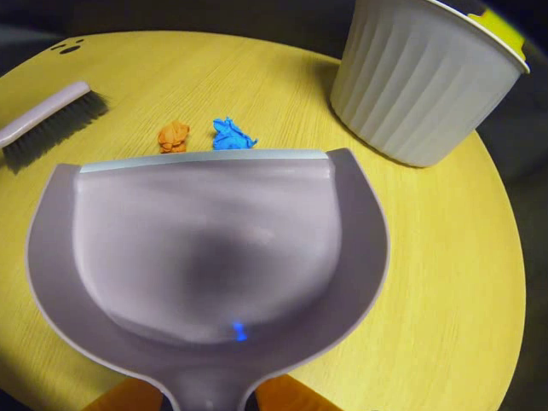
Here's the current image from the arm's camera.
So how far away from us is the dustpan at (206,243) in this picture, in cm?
16.8 centimetres
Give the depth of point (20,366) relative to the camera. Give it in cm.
10.8 centimetres
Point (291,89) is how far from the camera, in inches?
14.7 inches
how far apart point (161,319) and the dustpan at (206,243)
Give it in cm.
6.2 centimetres
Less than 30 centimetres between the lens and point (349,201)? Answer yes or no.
yes
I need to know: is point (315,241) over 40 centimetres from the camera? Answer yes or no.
no
